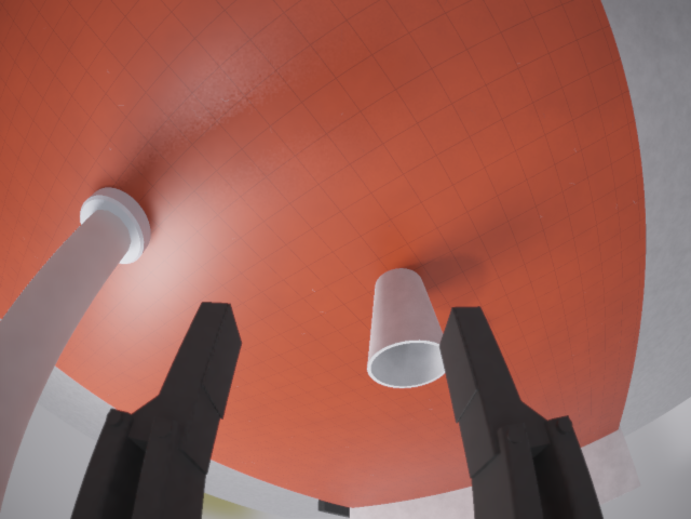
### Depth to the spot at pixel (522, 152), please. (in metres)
About 0.266 m from the camera.

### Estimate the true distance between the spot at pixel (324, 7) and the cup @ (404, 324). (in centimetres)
Straight line: 26.1 cm.

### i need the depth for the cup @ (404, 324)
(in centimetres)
The depth is 27.7 cm.

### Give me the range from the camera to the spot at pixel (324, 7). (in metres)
0.200 m.

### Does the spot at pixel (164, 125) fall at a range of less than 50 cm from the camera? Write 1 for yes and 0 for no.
1

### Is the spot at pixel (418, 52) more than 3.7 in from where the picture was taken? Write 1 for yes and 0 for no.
1

